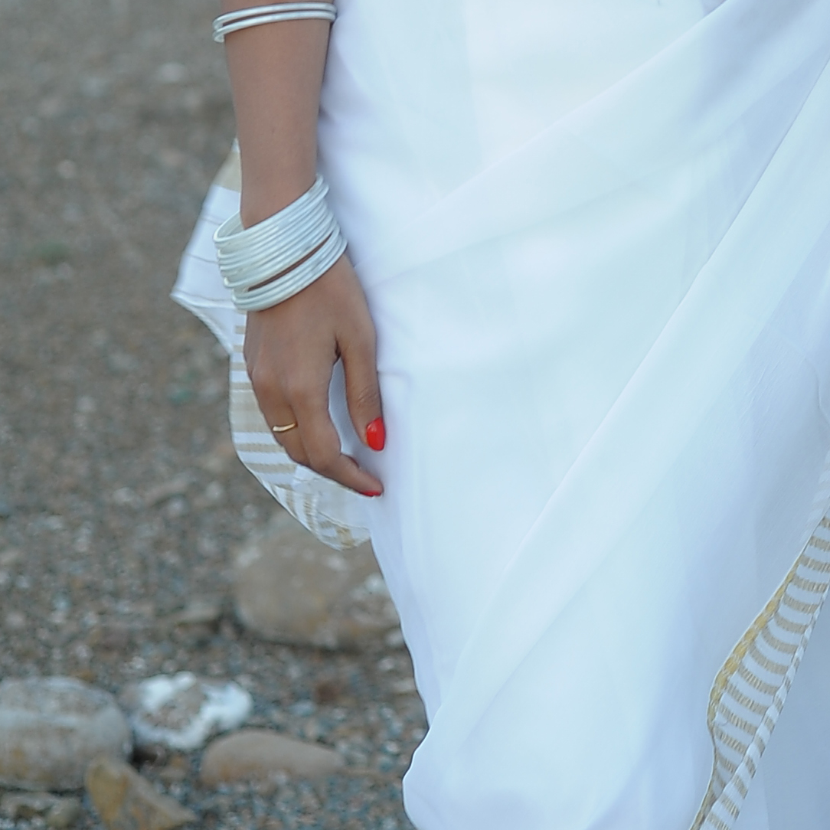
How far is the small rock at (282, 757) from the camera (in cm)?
383.5
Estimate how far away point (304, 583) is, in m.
4.185
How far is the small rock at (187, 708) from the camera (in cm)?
393.3
